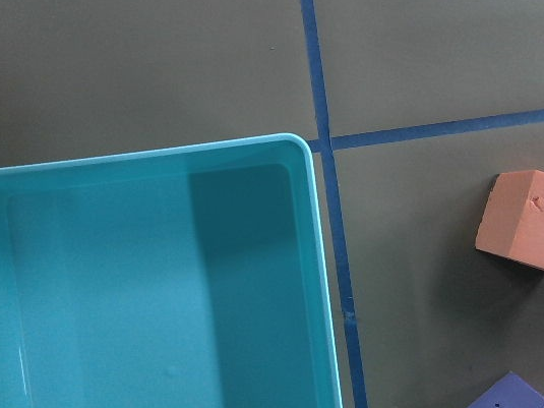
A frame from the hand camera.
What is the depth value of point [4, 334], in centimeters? Approximately 36.7 cm
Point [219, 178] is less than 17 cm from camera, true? No
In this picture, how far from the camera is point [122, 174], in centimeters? Approximately 33.5 cm
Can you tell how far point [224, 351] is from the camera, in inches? Approximately 14.6 in
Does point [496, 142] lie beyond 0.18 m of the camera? Yes
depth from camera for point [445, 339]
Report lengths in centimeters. Approximately 37.1 cm
